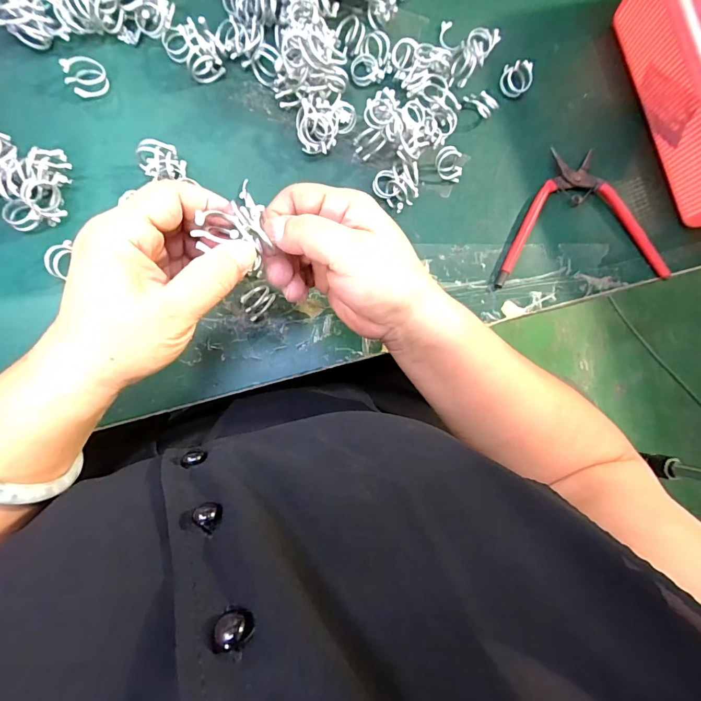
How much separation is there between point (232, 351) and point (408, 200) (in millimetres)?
181

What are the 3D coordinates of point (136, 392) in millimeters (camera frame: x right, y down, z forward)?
(-153, 30, 285)

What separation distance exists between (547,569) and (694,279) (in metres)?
1.442

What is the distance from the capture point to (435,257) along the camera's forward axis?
0.330 metres

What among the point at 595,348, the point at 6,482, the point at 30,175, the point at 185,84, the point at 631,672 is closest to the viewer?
the point at 631,672

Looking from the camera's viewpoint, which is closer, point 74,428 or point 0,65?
point 74,428

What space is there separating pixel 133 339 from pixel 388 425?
0.136 m

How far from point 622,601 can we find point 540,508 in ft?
0.130

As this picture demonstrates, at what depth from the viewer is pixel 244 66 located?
1.034 ft

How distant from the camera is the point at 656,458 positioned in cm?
75.5

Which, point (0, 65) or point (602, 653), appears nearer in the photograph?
point (602, 653)

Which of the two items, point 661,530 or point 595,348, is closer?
point 661,530

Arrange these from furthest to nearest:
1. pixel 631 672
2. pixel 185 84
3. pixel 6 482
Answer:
pixel 185 84 → pixel 6 482 → pixel 631 672

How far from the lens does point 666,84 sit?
1.085 ft

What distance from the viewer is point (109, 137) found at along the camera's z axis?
0.985ft

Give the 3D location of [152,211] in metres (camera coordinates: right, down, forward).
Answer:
(-0.094, -0.066, 0.189)

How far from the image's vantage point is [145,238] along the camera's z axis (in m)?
0.190

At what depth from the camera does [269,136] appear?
0.320 metres

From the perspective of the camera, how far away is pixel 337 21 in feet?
1.092

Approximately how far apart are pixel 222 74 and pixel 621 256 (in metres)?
0.369

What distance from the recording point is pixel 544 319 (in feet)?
3.744

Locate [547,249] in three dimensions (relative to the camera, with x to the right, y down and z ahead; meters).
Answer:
(0.170, -0.087, 0.344)

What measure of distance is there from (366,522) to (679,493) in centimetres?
153.2
